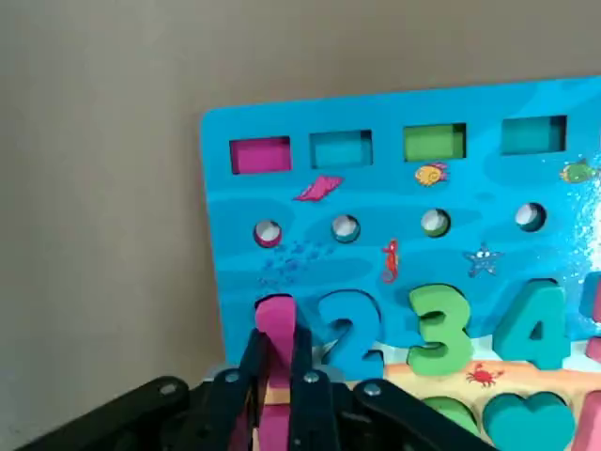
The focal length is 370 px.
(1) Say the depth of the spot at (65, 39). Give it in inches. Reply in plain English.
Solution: 6.2 inches.
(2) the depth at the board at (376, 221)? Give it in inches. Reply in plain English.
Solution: 6.4 inches from the camera.
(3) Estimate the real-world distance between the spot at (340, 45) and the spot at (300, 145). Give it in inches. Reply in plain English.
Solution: Just about 1.8 inches.
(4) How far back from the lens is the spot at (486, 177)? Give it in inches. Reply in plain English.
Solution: Depth: 6.2 inches.
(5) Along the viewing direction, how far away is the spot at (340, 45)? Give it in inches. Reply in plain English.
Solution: 6.1 inches.
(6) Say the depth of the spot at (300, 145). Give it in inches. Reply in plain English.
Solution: About 6.3 inches.
